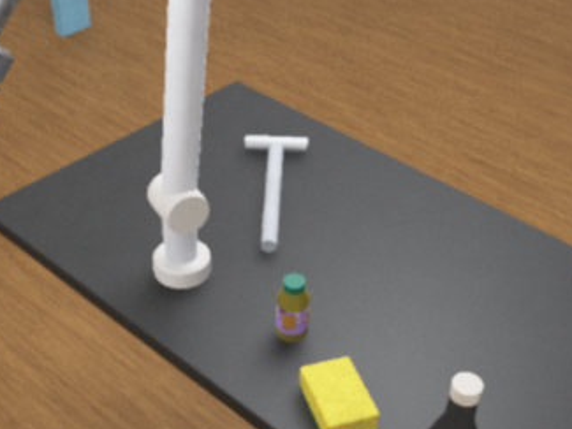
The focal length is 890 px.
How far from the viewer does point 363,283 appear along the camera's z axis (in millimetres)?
1350

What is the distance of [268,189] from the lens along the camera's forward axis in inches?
58.99

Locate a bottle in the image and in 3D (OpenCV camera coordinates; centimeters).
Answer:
(293, 310), at (1.0, 13.1, 120.9)

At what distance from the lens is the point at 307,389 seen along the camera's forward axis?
3.750ft

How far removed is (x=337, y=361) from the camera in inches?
45.94

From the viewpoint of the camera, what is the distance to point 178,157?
1209mm

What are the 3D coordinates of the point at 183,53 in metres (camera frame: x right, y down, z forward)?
(-0.128, -0.201, 1.125)

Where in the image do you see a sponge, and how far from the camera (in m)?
(338, 401), 1.111 m

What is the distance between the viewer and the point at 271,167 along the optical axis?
154.5 centimetres

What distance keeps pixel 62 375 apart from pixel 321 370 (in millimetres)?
1323

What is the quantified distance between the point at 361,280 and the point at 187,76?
1.391 ft

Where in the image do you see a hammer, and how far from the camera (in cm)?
[273, 180], 151.5 cm

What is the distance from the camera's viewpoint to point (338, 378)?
3.748 feet

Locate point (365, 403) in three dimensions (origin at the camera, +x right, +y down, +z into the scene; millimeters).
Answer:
(100, 238, 1111)

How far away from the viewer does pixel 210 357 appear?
1.22 m
